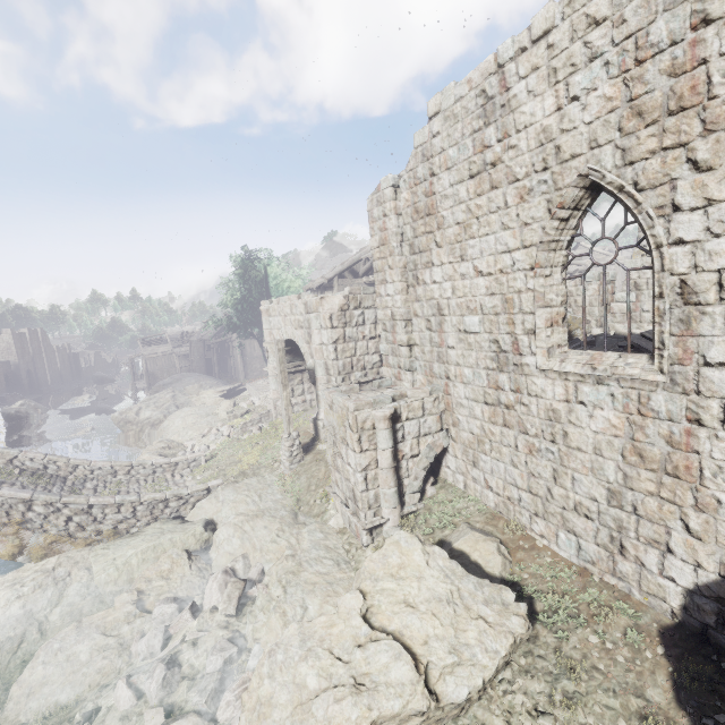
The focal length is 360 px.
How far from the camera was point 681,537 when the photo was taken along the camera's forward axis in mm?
5359

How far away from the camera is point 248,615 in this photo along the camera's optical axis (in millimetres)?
8031

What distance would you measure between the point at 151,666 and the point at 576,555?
8.63 m

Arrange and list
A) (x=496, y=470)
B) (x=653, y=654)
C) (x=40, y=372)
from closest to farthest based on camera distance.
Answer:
(x=653, y=654) → (x=496, y=470) → (x=40, y=372)

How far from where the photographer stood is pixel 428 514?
9070mm

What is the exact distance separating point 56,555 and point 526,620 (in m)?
13.3

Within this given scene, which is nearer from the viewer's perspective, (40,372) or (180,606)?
(180,606)

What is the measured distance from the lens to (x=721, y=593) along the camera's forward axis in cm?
503

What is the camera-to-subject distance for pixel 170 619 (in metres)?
8.43

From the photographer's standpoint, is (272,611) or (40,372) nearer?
(272,611)

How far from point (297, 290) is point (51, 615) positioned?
93.9 feet

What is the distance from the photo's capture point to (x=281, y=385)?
43.9 ft

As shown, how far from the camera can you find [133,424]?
85.8 ft

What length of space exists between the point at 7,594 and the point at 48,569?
36.8 inches

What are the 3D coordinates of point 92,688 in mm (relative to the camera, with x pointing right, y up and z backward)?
(-5648, -6808, -7578)

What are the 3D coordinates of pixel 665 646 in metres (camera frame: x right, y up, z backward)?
(4.44, -4.16, -5.32)

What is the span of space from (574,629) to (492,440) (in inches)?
142

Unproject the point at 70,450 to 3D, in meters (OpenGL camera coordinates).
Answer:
(-22.72, -6.84, -28.23)

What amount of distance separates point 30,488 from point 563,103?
59.0ft

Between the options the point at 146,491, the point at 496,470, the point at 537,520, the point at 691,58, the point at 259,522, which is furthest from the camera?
the point at 146,491

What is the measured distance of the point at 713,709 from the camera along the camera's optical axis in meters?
4.60

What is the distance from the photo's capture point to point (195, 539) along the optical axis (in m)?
10.9

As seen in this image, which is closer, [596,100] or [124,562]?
[596,100]
